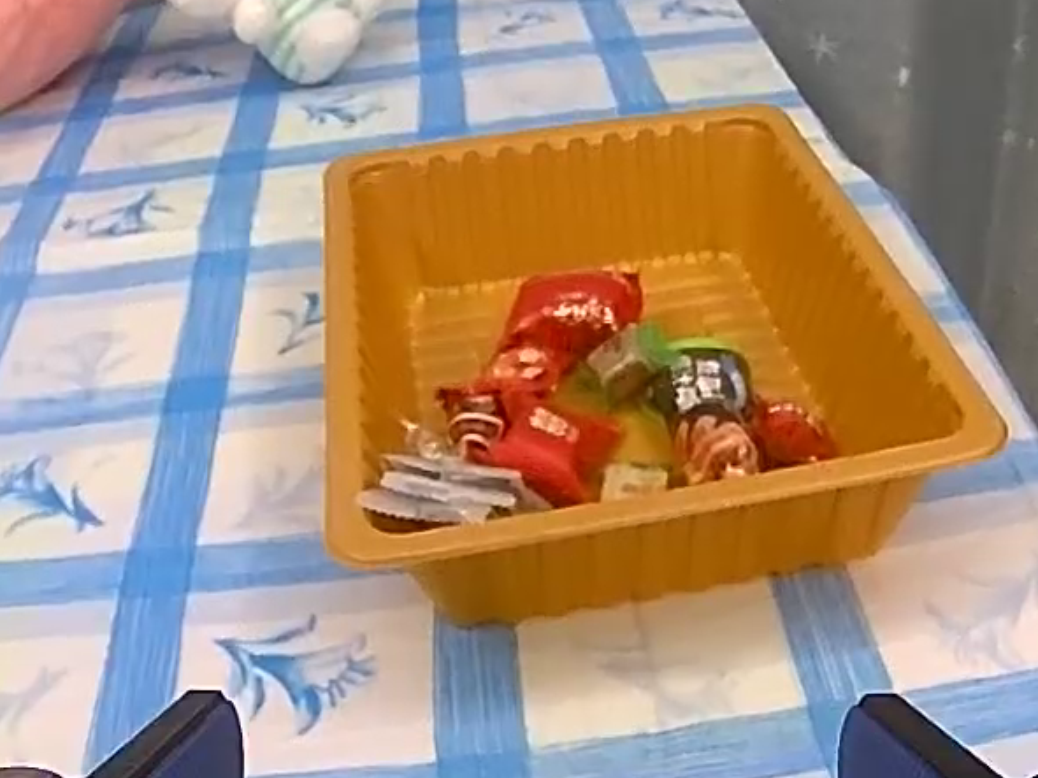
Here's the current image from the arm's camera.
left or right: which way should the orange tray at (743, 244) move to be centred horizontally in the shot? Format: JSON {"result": "left"}
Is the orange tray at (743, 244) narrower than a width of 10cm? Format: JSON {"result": false}
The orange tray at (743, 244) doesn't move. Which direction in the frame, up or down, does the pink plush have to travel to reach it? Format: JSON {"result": "down"}
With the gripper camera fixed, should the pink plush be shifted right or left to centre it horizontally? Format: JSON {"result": "right"}
